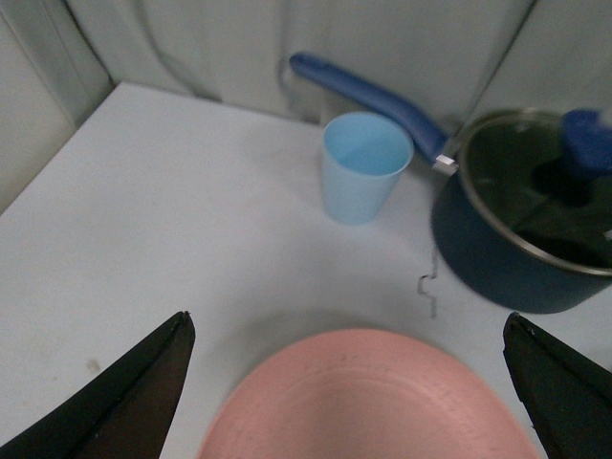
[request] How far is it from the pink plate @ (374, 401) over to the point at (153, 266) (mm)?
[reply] 217 millimeters
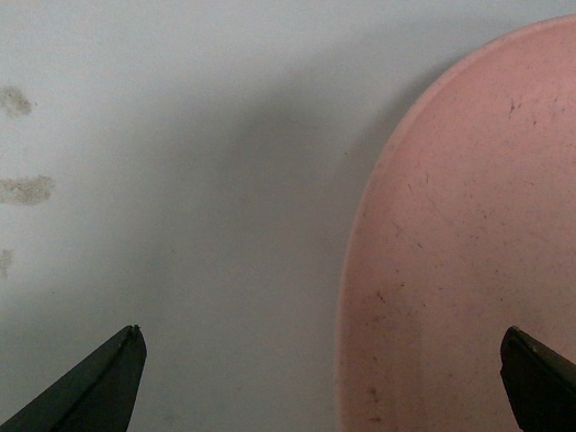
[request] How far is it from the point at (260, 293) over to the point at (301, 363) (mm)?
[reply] 22 millimeters
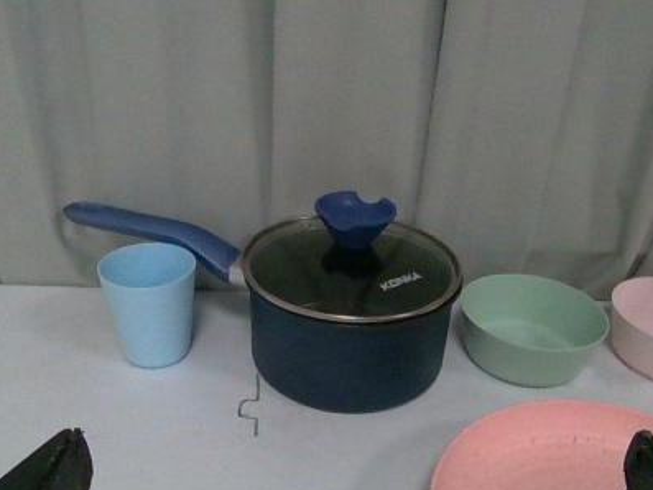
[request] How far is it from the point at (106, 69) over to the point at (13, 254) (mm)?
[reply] 216 millimeters
